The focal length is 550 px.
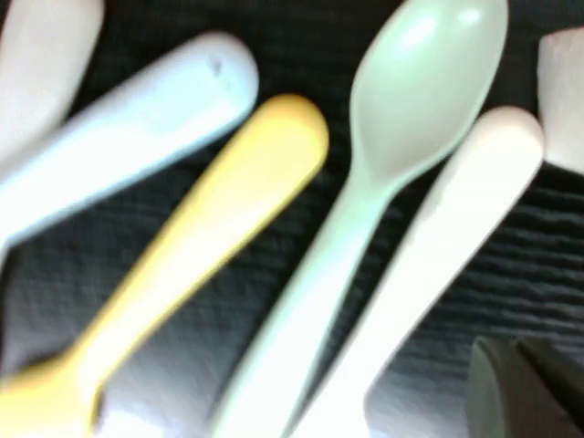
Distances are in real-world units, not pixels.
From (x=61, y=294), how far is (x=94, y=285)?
0.036ft

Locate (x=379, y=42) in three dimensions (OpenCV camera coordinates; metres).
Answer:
(0.028, -0.053, 0.161)

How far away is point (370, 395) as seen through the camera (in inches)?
7.48

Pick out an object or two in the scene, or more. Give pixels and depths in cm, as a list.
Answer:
- white knife handle [456, 236]: 17.7 cm

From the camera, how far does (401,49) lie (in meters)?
0.162

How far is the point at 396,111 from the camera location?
0.544 feet

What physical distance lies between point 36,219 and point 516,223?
15.1 cm

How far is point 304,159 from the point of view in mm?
167

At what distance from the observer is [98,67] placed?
0.526 ft

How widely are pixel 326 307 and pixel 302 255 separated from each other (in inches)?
0.76

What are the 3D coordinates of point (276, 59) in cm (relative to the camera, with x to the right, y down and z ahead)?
(-0.2, -4.9, 16.2)

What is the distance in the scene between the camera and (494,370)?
9.9 centimetres

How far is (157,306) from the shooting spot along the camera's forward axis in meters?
0.179

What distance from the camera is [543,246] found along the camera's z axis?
180 mm

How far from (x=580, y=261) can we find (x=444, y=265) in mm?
45
